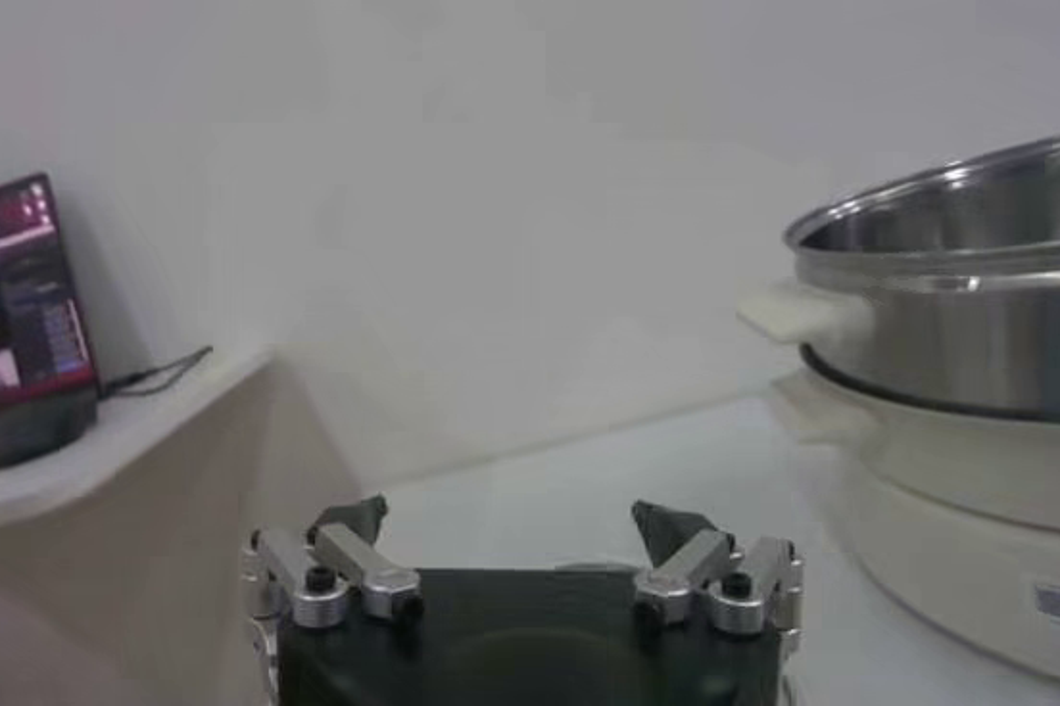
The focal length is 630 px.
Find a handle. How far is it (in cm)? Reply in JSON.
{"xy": [794, 311], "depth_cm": 33.4}
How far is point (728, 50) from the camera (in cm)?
62.0
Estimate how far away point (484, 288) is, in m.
0.703
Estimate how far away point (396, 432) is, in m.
0.756
